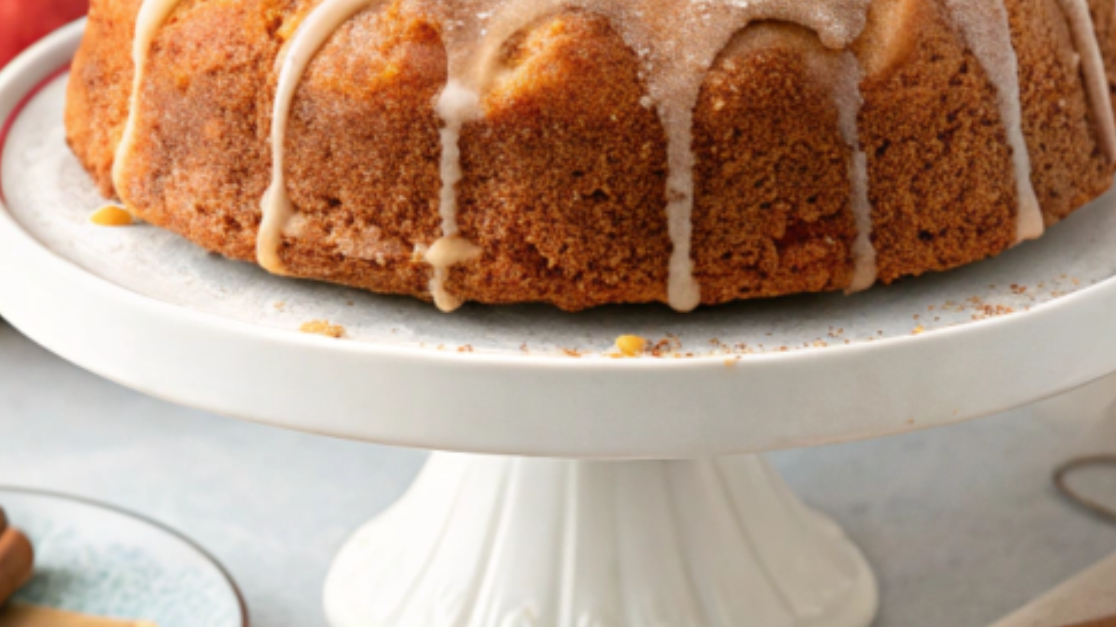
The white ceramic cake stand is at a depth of 67.1 cm.
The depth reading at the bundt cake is 69.4 cm.
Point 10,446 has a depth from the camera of 88.1 cm.
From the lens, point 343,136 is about 70.0 cm away.
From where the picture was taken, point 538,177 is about 69.2 cm away.
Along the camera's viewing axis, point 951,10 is 71.4 cm out.
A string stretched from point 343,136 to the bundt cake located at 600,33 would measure 5.5 cm.
